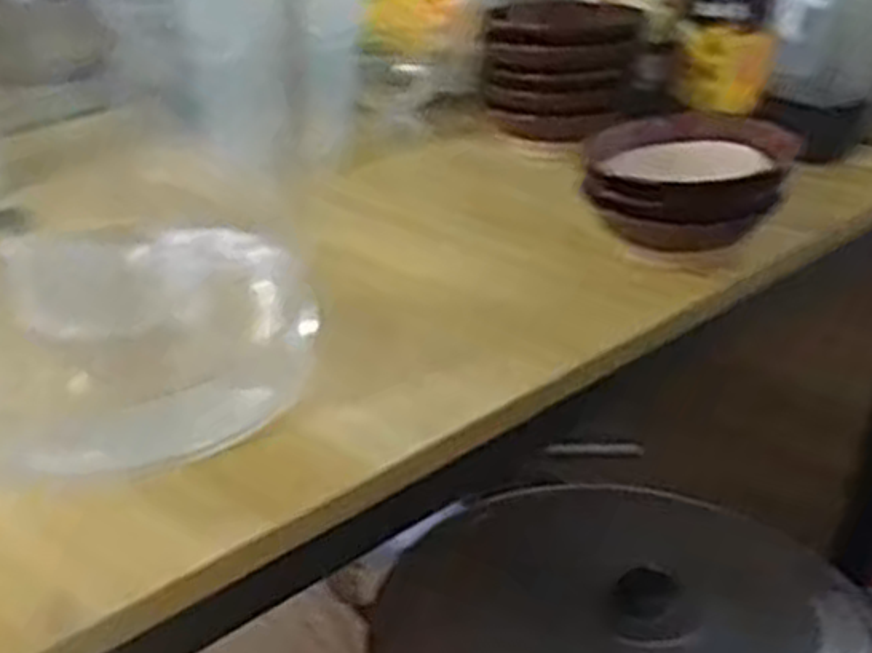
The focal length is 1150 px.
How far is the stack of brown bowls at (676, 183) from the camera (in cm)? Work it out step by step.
Opposite edges: (582, 176), (790, 175)
Actual size: about 12.6 cm
Apparent size = sqrt((790 - 582)^2 + (176 - 175)^2) = 208 px
Distance = focal length * actual size / apparent size = 1150 * 12.6 / 208 = 69.7 cm
